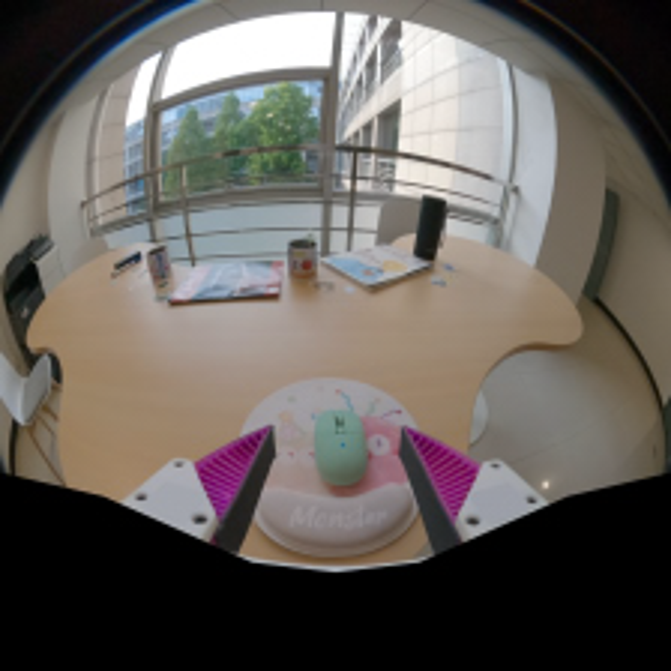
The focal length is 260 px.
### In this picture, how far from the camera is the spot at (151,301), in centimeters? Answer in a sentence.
The spot at (151,301) has a depth from the camera of 53.9 cm.

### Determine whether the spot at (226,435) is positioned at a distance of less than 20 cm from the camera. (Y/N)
N.

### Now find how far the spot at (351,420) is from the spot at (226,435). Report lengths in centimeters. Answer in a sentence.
The 3D distance between the spot at (226,435) and the spot at (351,420) comes to 16.1 cm.

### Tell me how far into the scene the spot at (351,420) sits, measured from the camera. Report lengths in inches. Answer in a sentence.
From the viewpoint of this photo, the spot at (351,420) is 11.6 in away.

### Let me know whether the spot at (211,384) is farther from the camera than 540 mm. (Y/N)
N.

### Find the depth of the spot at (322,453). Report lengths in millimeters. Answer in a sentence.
Measured from the camera, the spot at (322,453) is 258 mm away.

